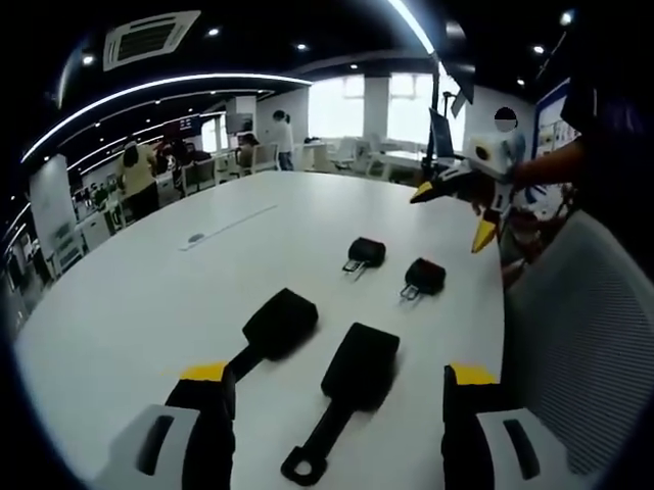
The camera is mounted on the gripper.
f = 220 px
* **depth reading for point (x=395, y=291):** 282 mm
* **point (x=202, y=216) range from camera:** 530 mm
* **point (x=195, y=104) depth from viewpoint:** 3961 mm
* **point (x=372, y=235) camera depth:** 415 mm
